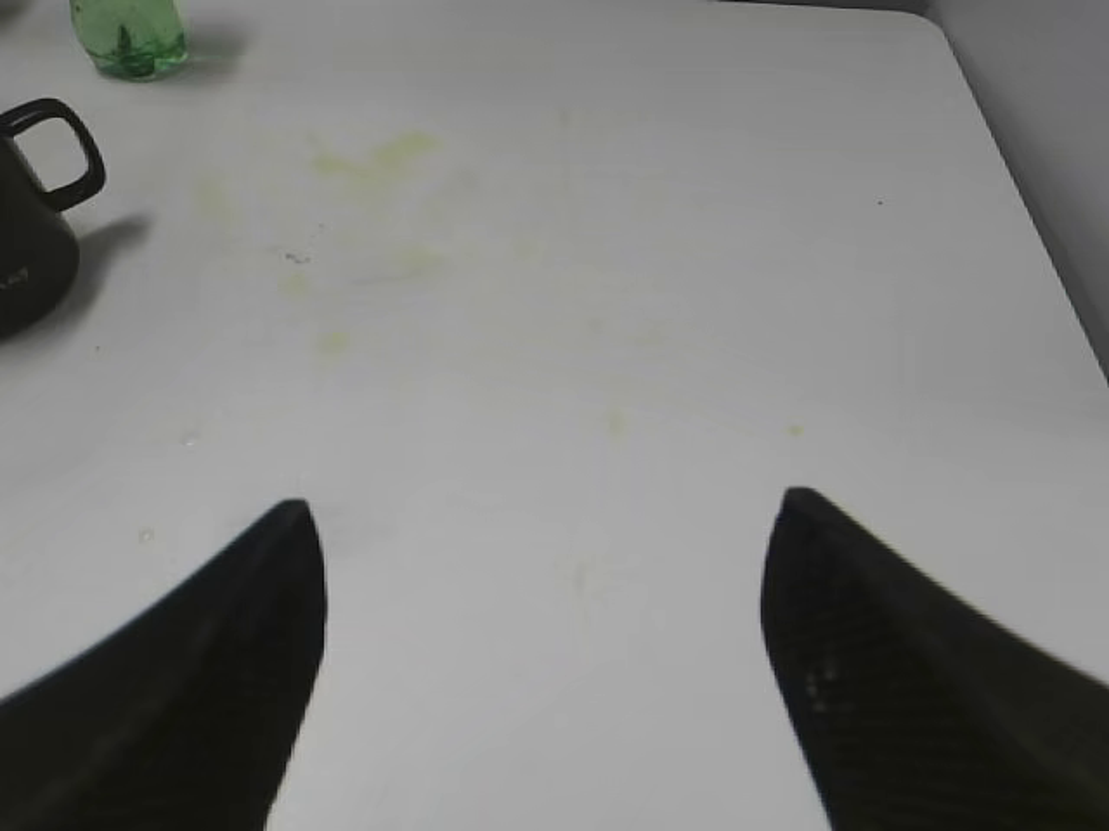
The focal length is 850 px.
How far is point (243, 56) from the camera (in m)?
0.556
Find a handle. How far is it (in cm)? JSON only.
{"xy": [32, 113], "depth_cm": 38.5}
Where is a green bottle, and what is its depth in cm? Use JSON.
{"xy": [132, 38], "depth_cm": 51.7}
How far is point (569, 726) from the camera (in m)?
0.301
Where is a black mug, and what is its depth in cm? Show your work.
Location: (40, 255)
Endpoints: (52, 99), (52, 307)
Span in the image = 307 - 99 = 208 px
True span ≈ 9.5 cm
Depth = focal length × true span / span in the image = 850 × 9.5 / 208 = 38.8 cm
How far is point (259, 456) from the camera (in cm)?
36.4
